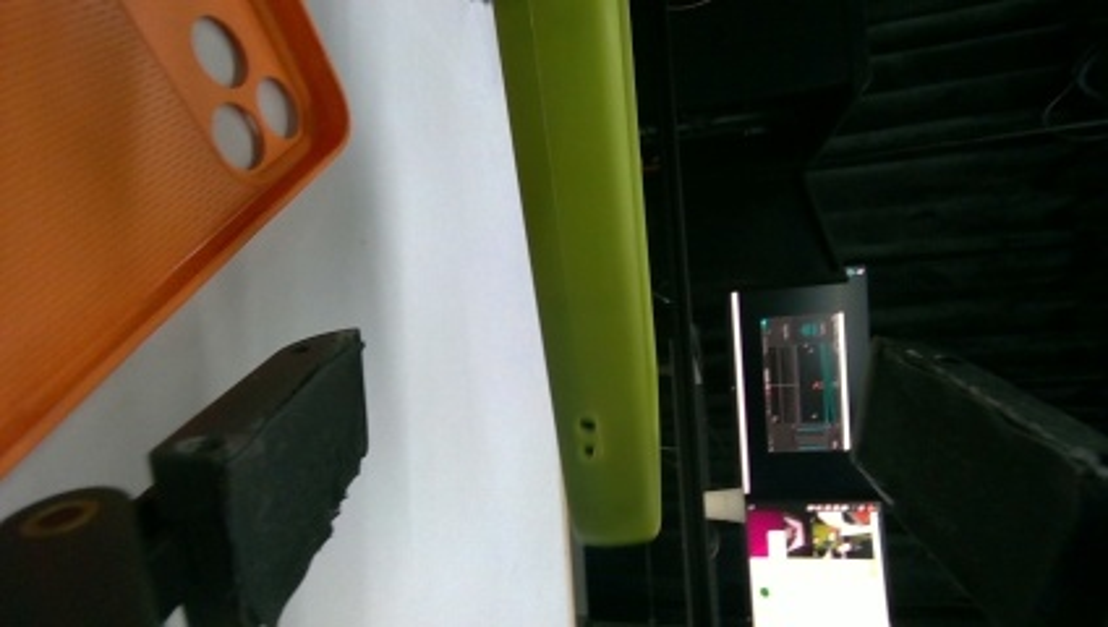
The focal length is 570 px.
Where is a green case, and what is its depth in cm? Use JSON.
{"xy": [563, 35], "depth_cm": 6.5}
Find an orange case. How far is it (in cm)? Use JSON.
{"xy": [131, 210], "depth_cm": 11.5}
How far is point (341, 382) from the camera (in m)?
0.082
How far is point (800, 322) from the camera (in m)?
1.439
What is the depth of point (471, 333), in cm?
29.2
